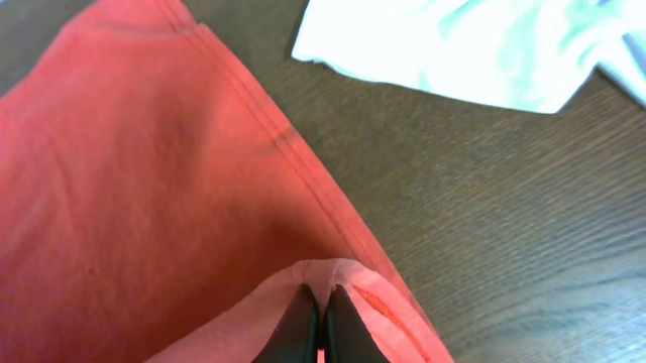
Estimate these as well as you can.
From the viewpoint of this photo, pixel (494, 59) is 17.0 cm away.
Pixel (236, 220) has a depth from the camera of 20.2 cm.
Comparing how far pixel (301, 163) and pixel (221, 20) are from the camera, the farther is pixel (221, 20).
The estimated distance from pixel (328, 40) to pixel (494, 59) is 9.1 cm.
